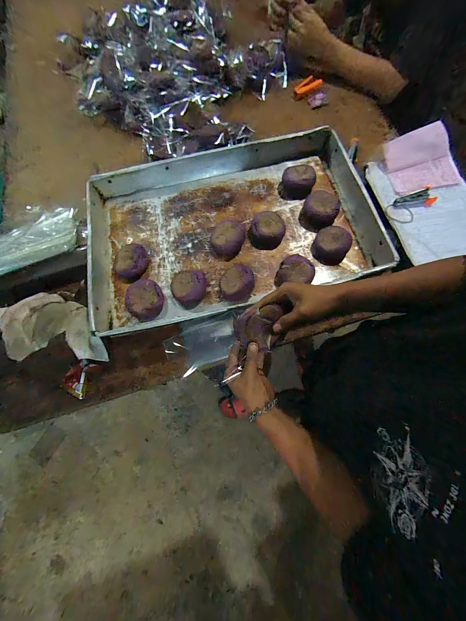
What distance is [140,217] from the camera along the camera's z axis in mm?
592

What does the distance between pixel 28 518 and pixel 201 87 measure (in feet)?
6.307

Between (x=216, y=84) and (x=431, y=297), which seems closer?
(x=431, y=297)

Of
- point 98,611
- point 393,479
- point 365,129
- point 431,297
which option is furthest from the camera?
point 98,611

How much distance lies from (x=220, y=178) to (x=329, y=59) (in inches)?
22.62

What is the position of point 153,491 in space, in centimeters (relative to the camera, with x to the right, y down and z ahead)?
(-38.2, 87.3, 111.7)

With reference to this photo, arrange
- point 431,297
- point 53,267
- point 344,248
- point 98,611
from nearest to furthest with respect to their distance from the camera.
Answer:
point 431,297 → point 344,248 → point 53,267 → point 98,611

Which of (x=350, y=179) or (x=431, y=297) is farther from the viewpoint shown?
(x=350, y=179)

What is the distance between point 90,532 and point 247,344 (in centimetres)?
141.4

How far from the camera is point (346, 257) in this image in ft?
1.779

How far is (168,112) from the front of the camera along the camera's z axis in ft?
2.173

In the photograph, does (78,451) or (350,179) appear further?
(78,451)

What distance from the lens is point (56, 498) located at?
1.159 m

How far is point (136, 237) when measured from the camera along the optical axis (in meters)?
0.572

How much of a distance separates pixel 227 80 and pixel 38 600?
84.69 inches

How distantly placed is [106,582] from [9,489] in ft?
2.246

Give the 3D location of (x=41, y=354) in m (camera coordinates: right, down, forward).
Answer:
(-0.395, 0.090, 0.479)

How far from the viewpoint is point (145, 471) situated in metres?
1.137

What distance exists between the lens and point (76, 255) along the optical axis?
1.928ft

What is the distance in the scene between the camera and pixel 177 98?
2.234 ft

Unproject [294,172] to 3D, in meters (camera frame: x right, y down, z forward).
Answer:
(0.154, -0.345, 0.580)

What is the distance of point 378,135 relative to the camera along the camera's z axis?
0.695m

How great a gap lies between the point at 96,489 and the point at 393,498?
1475 mm
